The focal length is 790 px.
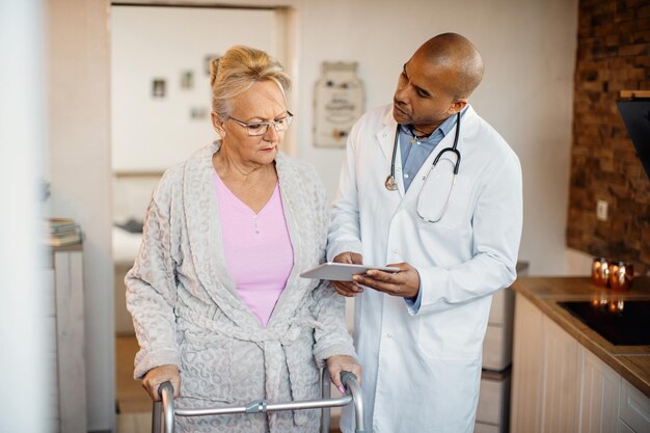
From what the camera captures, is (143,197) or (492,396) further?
(143,197)

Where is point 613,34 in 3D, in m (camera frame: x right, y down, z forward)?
(1.23, -0.77, 3.38)

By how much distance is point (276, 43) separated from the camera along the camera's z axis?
386 cm

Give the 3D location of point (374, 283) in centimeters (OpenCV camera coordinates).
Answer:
(12, 16, 193)

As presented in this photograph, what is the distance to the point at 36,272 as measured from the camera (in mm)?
642

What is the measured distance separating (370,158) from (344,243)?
28 cm

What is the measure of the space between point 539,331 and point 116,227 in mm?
4282

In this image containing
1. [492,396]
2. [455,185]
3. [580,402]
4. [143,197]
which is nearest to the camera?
[455,185]

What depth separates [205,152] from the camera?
187cm

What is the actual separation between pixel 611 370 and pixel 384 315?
68 cm

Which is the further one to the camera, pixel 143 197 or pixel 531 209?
pixel 143 197

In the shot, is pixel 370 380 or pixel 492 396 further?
pixel 492 396

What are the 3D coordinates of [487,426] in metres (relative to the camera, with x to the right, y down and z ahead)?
(0.70, 0.91, 3.43)

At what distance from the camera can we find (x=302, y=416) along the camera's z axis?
187cm

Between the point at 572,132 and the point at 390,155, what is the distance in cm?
196

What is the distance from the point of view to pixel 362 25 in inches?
146

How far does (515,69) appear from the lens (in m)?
3.82

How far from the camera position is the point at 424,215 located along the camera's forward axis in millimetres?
2109

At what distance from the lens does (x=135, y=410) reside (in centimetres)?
400

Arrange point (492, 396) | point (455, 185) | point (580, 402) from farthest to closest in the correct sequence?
point (492, 396) > point (580, 402) > point (455, 185)

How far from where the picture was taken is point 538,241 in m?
3.93

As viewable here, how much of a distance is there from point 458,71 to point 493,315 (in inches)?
63.9

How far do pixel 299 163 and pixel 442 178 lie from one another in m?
0.42
